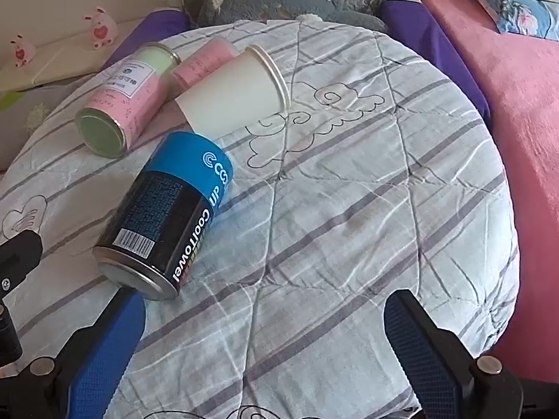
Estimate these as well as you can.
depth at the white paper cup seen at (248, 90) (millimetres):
310
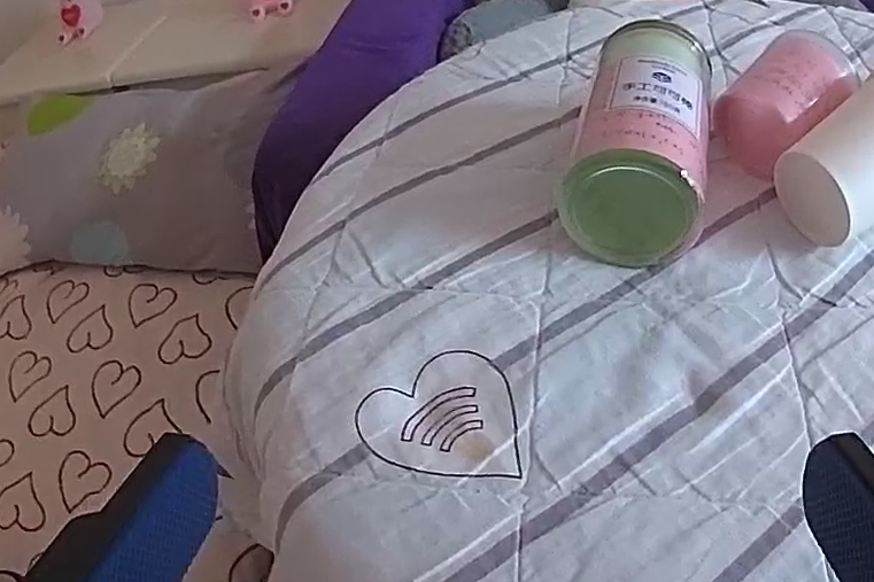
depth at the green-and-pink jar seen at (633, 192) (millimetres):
303
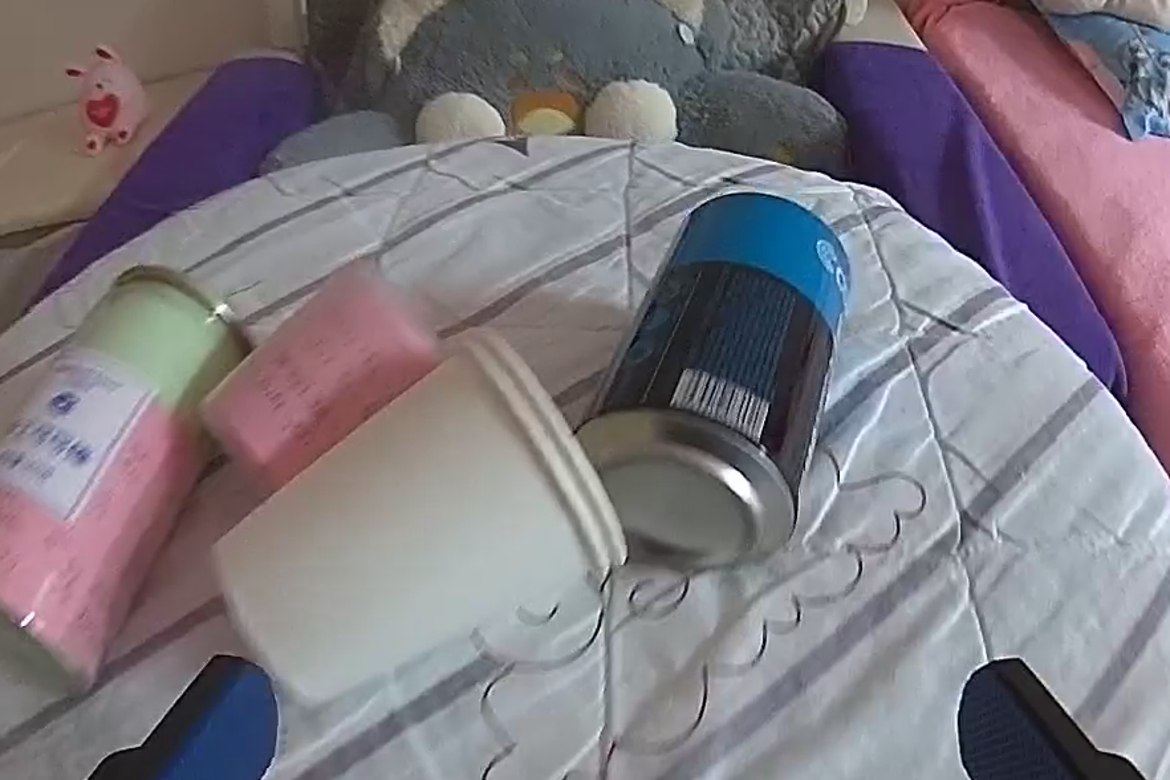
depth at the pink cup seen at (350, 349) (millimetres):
232
